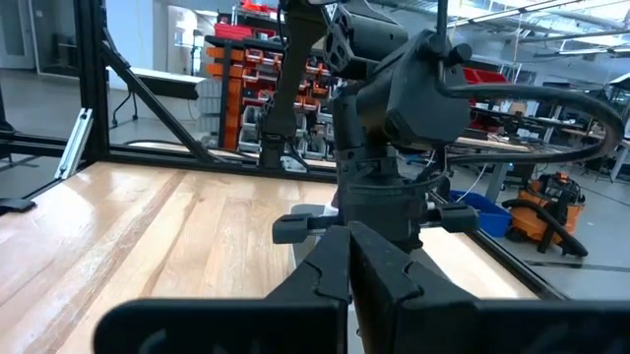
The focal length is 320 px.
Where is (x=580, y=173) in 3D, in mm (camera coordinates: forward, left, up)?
(4831, -4051, 80)

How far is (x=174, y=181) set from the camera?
61.7 cm

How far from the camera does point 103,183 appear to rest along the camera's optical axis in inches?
22.01

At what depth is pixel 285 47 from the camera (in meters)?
0.548

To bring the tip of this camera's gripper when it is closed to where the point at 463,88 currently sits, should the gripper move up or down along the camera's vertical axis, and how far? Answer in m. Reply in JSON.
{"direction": "up", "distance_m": 0.079}

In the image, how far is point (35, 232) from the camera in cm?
39.5

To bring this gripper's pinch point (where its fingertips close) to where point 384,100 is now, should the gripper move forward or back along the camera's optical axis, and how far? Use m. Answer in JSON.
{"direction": "forward", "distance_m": 0.120}

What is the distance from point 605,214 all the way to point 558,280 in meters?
2.345

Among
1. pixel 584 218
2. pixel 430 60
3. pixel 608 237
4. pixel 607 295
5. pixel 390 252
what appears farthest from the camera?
pixel 584 218

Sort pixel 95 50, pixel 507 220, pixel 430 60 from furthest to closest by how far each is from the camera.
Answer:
pixel 507 220 → pixel 95 50 → pixel 430 60

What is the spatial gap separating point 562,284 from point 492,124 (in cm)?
208.7

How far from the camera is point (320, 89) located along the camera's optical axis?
2.209 meters

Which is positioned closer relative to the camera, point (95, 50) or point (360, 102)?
point (360, 102)

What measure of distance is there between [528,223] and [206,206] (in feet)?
9.087

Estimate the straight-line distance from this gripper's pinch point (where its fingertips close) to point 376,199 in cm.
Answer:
13.4

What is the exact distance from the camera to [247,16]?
3.294 m

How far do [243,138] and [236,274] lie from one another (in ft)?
6.916

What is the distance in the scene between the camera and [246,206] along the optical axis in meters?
0.563

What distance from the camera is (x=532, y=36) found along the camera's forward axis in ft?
15.390

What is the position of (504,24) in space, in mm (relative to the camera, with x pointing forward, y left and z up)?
(4684, -2797, 2304)

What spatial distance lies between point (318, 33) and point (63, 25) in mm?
5537

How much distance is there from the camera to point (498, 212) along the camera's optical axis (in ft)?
8.717

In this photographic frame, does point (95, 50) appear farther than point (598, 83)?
No

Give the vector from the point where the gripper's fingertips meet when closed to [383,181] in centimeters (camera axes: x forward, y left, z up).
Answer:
(16.1, -4.6, 1.6)

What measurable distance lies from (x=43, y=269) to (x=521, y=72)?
5927 millimetres

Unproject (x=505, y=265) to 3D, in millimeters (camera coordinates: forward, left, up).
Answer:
(494, -296, -137)

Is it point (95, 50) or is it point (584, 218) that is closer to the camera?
point (95, 50)
